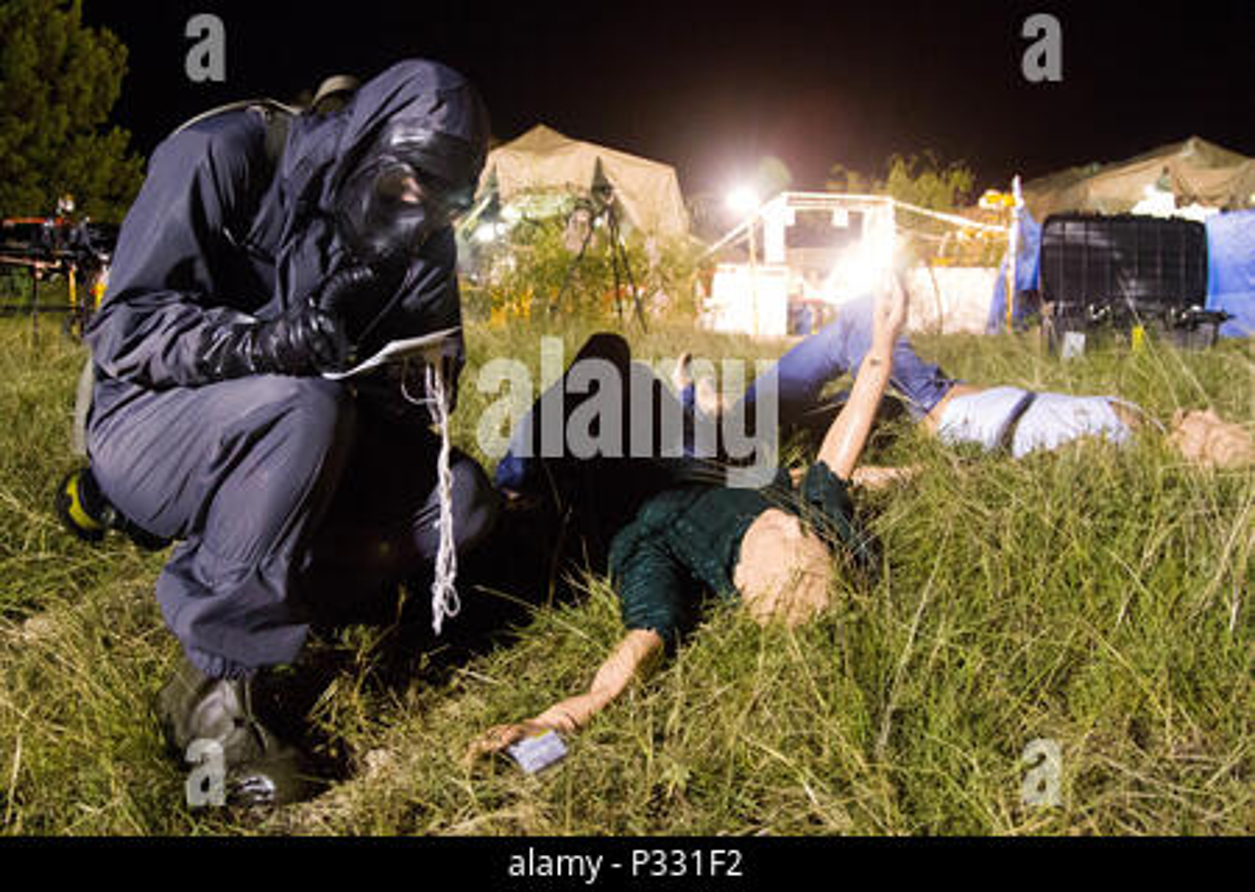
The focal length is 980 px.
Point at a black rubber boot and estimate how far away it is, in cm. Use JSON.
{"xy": [235, 737], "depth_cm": 127.8}
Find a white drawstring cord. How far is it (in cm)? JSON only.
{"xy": [444, 491], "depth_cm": 142.0}
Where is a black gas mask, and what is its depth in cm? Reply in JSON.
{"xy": [402, 193], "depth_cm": 133.5}
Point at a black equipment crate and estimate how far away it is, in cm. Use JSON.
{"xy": [1125, 277], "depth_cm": 442.0}
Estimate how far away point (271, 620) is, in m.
1.29
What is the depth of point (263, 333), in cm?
127.2
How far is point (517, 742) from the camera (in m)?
1.32
